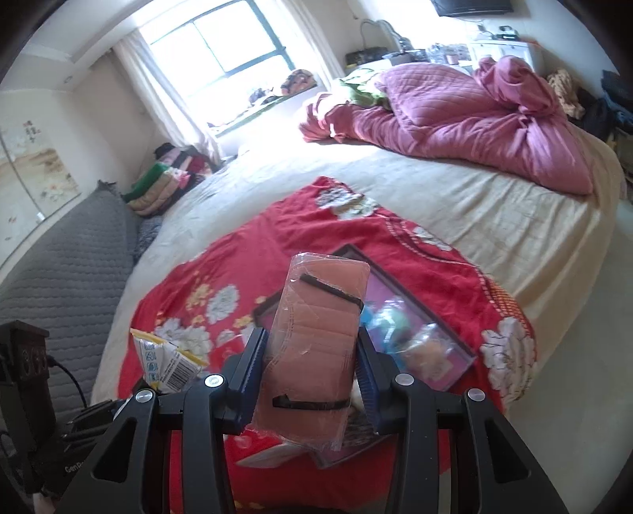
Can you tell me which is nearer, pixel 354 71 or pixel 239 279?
pixel 239 279

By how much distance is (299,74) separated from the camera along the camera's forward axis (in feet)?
7.43

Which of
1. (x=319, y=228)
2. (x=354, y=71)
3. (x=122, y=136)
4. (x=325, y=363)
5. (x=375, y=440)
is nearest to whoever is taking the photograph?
(x=325, y=363)

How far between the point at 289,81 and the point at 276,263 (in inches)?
112.47

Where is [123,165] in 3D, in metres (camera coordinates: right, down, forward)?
(-2.176, -1.226, 2.004)

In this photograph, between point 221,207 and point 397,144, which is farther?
point 221,207

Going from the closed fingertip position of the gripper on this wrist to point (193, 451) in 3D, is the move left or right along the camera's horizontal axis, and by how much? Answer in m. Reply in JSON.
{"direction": "left", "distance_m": 0.031}

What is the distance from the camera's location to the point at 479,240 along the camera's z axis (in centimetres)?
35.4

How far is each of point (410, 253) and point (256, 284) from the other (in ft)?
1.10

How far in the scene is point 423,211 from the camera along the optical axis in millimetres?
463

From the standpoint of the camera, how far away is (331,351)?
10.3 cm

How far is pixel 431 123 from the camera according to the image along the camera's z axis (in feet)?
1.84

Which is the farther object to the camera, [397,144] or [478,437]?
[397,144]

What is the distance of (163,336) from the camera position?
1.917 feet

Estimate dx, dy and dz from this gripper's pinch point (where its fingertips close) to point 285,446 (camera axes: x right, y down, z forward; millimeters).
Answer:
(-30, 158, 89)

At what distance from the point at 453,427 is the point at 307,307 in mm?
83

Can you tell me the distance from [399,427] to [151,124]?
310.9 cm

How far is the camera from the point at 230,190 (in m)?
1.16

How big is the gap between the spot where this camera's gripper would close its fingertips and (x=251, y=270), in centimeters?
48.6

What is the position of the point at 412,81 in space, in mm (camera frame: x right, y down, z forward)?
(384, -727, 670)

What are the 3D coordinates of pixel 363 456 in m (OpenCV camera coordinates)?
(0.063, 0.228, 0.232)

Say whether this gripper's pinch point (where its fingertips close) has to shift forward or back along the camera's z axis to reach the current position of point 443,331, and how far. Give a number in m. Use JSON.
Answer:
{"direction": "forward", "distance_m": 0.150}

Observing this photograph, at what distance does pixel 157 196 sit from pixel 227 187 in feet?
2.92

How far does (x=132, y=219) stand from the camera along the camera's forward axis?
1.47 meters

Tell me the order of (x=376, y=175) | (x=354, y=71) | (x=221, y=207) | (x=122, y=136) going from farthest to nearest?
(x=122, y=136)
(x=354, y=71)
(x=221, y=207)
(x=376, y=175)

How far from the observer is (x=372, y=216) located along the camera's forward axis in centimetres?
52.4

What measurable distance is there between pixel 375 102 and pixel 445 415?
1.07 m
